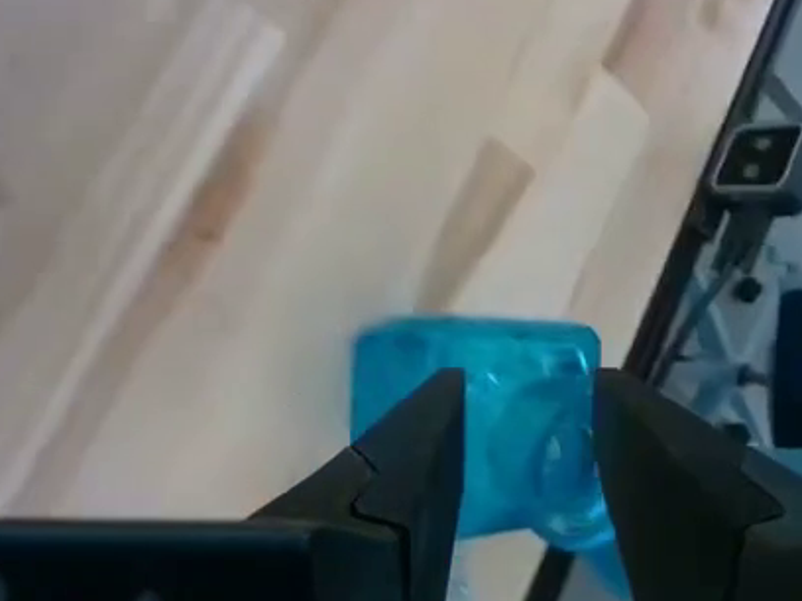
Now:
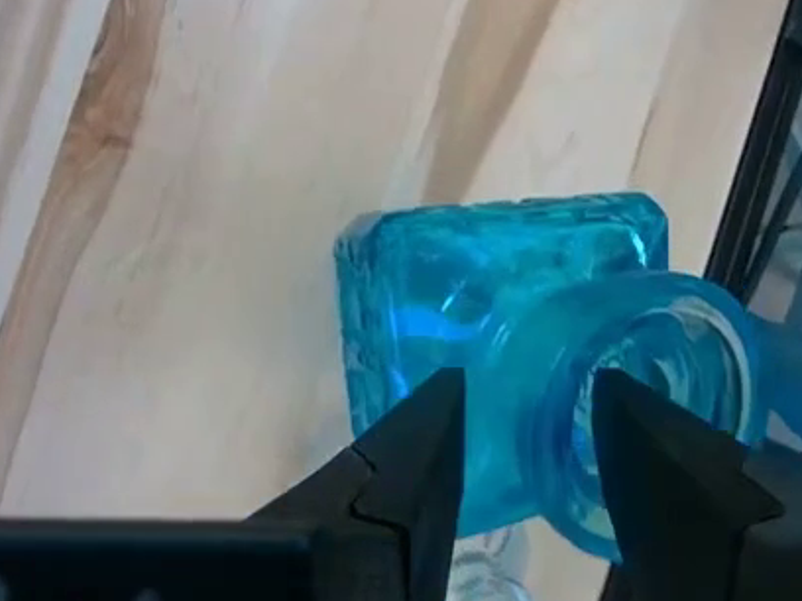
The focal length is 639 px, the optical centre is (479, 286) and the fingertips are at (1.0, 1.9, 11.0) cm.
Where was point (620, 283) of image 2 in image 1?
[569, 381]
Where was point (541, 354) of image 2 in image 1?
[522, 428]
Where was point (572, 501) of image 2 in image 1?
[551, 519]
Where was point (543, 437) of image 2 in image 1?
[523, 475]
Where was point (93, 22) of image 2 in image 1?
[210, 153]
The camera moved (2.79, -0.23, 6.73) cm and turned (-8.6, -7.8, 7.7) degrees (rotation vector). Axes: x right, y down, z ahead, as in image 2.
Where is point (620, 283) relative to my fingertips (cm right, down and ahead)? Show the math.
Match in image 1: (569, 381)
Lens distortion: small
Without the rotation = (569, 381) rotated by (8.6, 7.8, -7.7) degrees = (664, 267)
Disparity in x = 664 - 620 = 44 px
Pixels from centre = 664 - 479 = 185 px
Depth = (focal length * move right - pixels from centre * move ahead) / disparity = (639 * 2.79 - 185 * 6.73) / 44 = (1782.81 - 1245.05) / 44 = 537.76 / 44 = 12.2 cm
Right of the camera = (x - centre x) * depth / focal length = (620 - 479) * 12.2 / 639 = 2.7 cm
Down from the camera = (y - centre y) * depth / focal length = (283 - 286) * 12.2 / 639 = -0.1 cm
Offset = (right, down, depth) - fingertips = (2.7, -0.1, 12.2) - (1.0, 1.9, 11.0) = (1.7, -2.0, 1.2) cm
Between the fingers? no
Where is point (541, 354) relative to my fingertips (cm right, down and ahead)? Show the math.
Match in image 1: (522, 428)
Lens distortion: small
Without the rotation = (522, 428) rotated by (8.6, 7.8, -7.7) degrees = (621, 319)
Disparity in x = 621 - 541 = 80 px
Pixels from centre = 621 - 479 = 142 px
Depth = (focal length * move right - pixels from centre * move ahead) / disparity = (639 * 2.79 - 142 * 6.73) / 80 = (1782.81 - 955.66) / 80 = 827.15 / 80 = 10.3 cm
Right of the camera = (x - centre x) * depth / focal length = (541 - 479) * 10.3 / 639 = 1.0 cm
Down from the camera = (y - centre y) * depth / focal length = (354 - 286) * 10.3 / 639 = 1.1 cm
Offset = (right, down, depth) - fingertips = (1.0, 1.1, 10.3) - (1.0, 1.9, 11.0) = (0.0, -0.8, -0.7) cm
Between the fingers? yes
